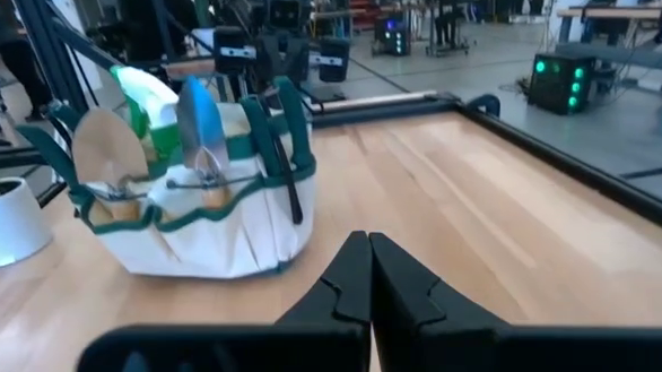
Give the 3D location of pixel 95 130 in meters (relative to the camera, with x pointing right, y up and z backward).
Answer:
(-0.155, 0.036, -0.242)

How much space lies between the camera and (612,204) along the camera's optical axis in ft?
1.327

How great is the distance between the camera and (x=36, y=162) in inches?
26.67

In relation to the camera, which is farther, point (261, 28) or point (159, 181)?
point (261, 28)

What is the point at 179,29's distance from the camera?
193.2cm

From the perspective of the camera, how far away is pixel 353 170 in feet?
1.773

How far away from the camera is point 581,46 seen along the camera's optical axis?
318.6 cm

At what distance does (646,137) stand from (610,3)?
1.157m

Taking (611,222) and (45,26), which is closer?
(611,222)

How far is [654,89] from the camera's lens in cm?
312.4

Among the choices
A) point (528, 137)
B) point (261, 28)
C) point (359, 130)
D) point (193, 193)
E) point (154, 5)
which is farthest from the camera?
point (154, 5)

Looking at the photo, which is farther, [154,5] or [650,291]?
[154,5]

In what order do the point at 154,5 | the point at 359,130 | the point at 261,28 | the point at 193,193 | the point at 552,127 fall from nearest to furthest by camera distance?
1. the point at 193,193
2. the point at 261,28
3. the point at 359,130
4. the point at 154,5
5. the point at 552,127

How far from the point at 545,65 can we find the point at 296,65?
136.46 inches

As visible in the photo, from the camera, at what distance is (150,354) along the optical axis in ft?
0.112

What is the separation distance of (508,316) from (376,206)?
7.77 inches

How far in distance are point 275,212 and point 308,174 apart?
0.149 feet

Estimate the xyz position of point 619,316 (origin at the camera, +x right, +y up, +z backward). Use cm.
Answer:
(21.8, -9.8, -27.1)

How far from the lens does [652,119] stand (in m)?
2.915

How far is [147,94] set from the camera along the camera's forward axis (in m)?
0.311

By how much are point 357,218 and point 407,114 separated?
1.292 ft

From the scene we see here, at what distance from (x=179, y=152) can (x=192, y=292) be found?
0.434ft

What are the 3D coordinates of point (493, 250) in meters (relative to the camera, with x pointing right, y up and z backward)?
(0.157, -0.062, -0.351)
